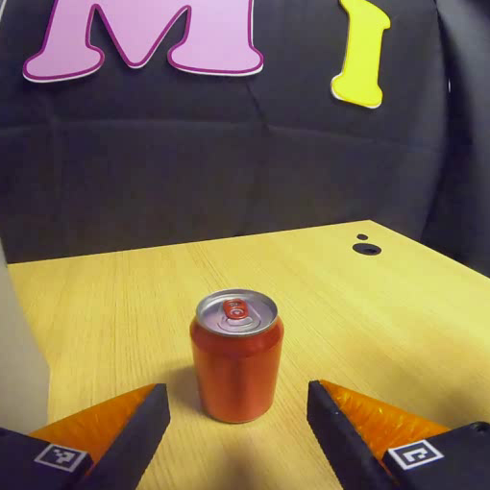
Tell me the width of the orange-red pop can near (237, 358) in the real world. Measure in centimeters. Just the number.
6.1
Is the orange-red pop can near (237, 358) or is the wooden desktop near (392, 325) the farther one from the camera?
wooden desktop
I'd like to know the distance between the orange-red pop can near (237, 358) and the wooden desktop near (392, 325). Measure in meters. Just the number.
0.268
